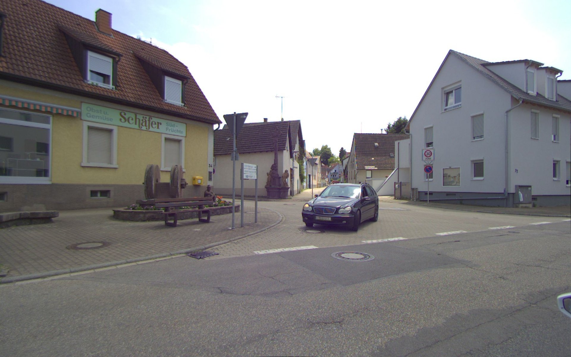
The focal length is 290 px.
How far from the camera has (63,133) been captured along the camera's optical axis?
11.8 m

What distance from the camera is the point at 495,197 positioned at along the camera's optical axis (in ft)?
62.8

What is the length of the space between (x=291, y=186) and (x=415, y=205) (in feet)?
61.9

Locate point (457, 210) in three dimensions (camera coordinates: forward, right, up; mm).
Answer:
(15291, 8862, -1509)

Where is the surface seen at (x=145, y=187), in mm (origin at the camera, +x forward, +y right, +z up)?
(10587, -5130, -243)

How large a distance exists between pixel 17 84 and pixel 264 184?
16.8 metres

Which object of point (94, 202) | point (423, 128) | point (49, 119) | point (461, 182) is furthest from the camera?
point (423, 128)

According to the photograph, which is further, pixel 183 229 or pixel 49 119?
pixel 49 119

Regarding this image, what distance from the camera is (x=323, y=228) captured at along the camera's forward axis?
8660mm

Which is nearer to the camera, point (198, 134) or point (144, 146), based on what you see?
point (144, 146)

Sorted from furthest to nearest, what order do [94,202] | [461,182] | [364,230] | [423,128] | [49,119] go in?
[423,128]
[461,182]
[94,202]
[49,119]
[364,230]

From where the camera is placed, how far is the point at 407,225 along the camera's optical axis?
996 cm

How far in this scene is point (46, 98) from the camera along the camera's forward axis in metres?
11.3

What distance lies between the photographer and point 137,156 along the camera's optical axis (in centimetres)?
1407

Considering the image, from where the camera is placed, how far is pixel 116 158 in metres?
13.3

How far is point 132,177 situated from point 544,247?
15.2 meters

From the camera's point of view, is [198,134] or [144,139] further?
[198,134]

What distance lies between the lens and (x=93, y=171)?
12.6m

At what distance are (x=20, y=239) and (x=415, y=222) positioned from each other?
37.1 feet

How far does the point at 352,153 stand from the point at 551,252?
42.8 m

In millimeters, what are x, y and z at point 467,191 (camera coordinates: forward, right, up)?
(21008, 12934, -745)

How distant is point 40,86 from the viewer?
1119cm

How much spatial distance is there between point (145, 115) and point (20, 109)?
4.63 metres
